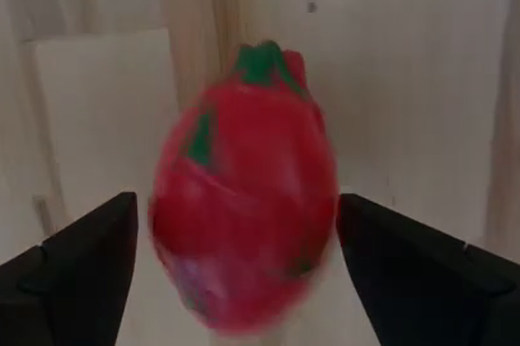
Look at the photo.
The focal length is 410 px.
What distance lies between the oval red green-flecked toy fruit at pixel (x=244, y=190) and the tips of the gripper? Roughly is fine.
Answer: 1 inch
